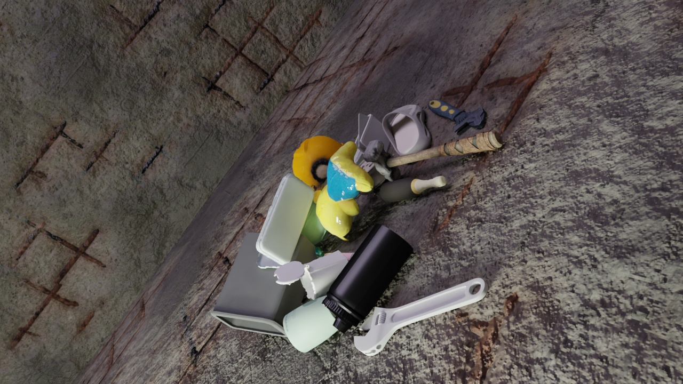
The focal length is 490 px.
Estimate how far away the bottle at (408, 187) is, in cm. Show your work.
Edges: (378, 195), (446, 179)
Physical size across the line of sight ≈ 14.5 cm
Size in pixels = √((446 − 378)² + (195 − 179)²) = 70 px
Depth = focal length × physical size / size in pixels = 490 × 14.5 / 70 = 101.5 cm
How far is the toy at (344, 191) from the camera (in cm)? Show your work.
Edges: (356, 145), (318, 217)
Physical size across the line of sight ≈ 18.7 cm
Size in pixels = √((356 − 318)² + (217 − 145)²) = 81 px
Depth = focal length × physical size / size in pixels = 490 × 18.7 / 81 = 113.1 cm
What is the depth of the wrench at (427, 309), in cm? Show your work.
Edges: (354, 345), (482, 278)
Physical size across the line of sight ≈ 23.3 cm
Size in pixels = √((482 − 354)² + (345 − 278)²) = 144 px
Depth = focal length × physical size / size in pixels = 490 × 23.3 / 144 = 79.3 cm
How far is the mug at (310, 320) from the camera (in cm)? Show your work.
Edges: (288, 339), (331, 312)
Physical size across the line of sight ≈ 10.3 cm
Size in pixels = √((331 − 288)² + (339 − 312)²) = 51 px
Depth = focal length × physical size / size in pixels = 490 × 10.3 / 51 = 99.0 cm
